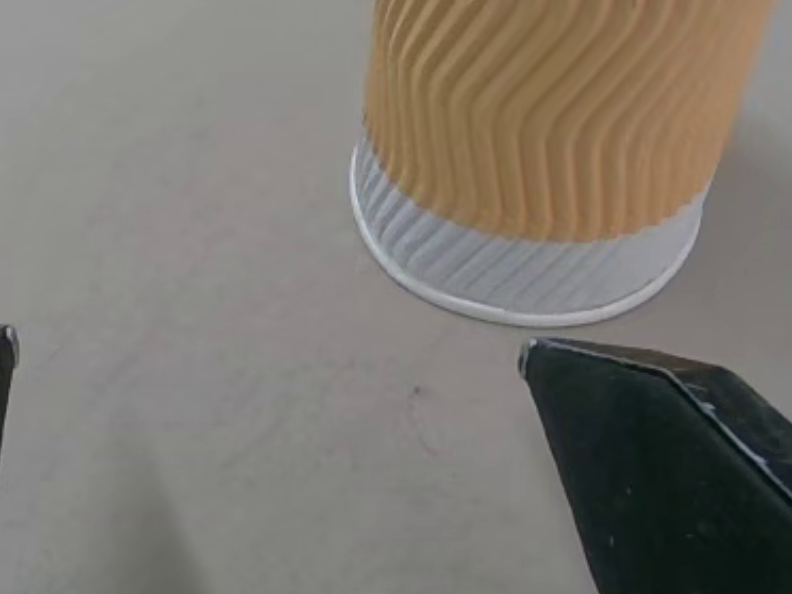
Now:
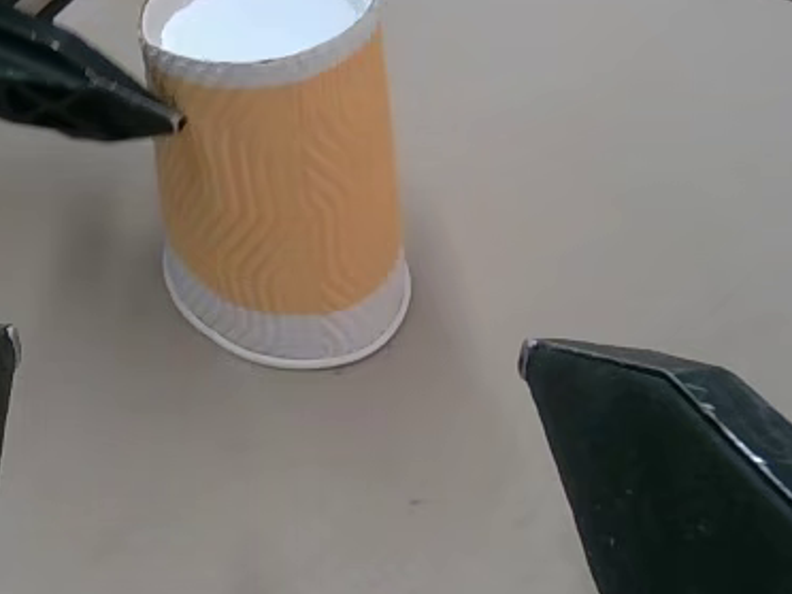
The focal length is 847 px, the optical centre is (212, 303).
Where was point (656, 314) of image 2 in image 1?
[166, 27]
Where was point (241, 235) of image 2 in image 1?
moved
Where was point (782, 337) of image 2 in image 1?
[272, 19]
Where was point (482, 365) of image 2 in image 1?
[9, 106]
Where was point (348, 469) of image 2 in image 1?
out of view
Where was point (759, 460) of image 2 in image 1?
on the gripper
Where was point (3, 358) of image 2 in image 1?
on the gripper
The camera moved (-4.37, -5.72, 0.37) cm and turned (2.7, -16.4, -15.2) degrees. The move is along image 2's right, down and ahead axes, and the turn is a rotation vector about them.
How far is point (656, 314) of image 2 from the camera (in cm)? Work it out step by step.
Same point in image 1: (166, 27)
Lens distortion: small
Without the rotation = (166, 27) rotated by (-2.7, 16.4, 15.2) degrees = (480, 91)
Shift in y = 91 − 314 = -223 px
Pixels from centre = 91 − 303 = -212 px
Depth = (focal length × move down − pixels from centre × move ahead) ÷ shift = (847 × (-5.72) − (-212) × 0.37) ÷ (-223) = (-4844.84 − (-78.44)) ÷ (-223) = -4766.4 ÷ (-223) = 21.4 cm
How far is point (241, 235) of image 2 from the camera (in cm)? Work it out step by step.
Same point in image 1: it moved, so can't triangulate
Estimated depth ≈ 18.6 cm
